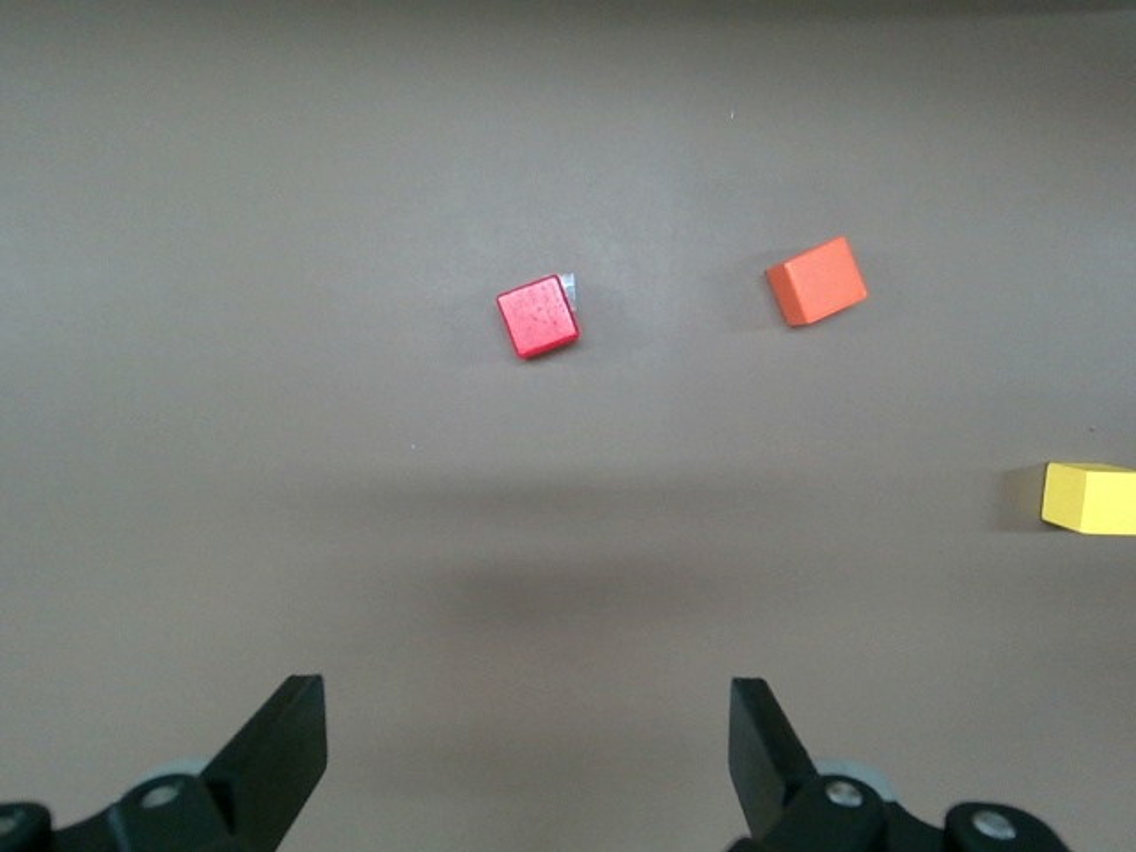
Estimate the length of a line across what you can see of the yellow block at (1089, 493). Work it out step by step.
Physical span ≈ 5.4 cm
Endpoints: (1088, 533), (1091, 464)
Span in pixels = √((1091 − 1088)² + (533 − 464)²) = 69 px
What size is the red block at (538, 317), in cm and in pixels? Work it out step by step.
Physical span ≈ 5.1 cm
Endpoints: (526, 284), (550, 349)
Span in pixels = √((550 − 526)² + (349 − 284)²) = 69 px
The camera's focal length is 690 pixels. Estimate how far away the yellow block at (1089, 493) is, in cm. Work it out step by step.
Depth = focal length × physical span / span in pixels = 690 × 5.4 / 69 = 54.0 cm
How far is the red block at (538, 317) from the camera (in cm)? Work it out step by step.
Depth = focal length × physical span / span in pixels = 690 × 5.1 / 69 = 51.0 cm
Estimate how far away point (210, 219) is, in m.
0.543
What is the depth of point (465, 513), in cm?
57.2
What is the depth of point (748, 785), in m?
0.131
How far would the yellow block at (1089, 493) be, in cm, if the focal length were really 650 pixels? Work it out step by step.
Depth = focal length × physical span / span in pixels = 650 × 5.4 / 69 = 50.9 cm
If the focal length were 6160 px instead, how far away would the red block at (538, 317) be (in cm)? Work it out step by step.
Depth = focal length × physical span / span in pixels = 6160 × 5.1 / 69 = 455.3 cm
